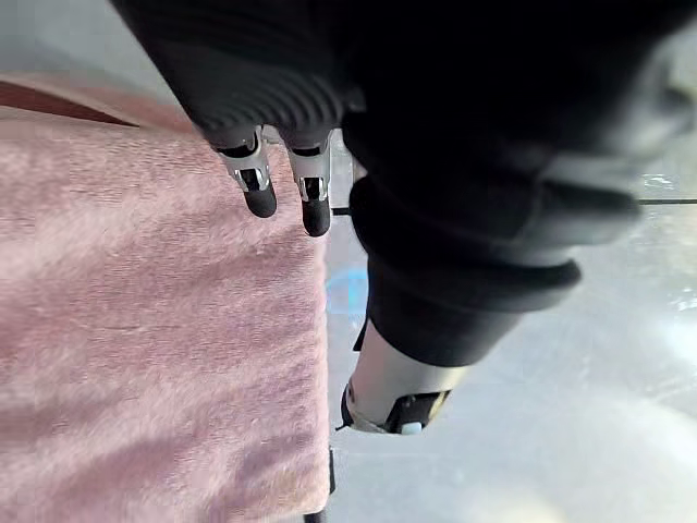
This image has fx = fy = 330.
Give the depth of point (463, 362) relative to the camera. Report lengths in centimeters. Roughly 9.2 cm.
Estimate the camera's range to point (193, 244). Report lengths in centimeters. Maybe 18.7 cm.
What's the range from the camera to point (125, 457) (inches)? 8.1 in from the camera.
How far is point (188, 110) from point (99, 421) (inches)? About 7.9 in.
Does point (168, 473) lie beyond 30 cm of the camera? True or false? False.
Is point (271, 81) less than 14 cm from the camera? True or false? True.
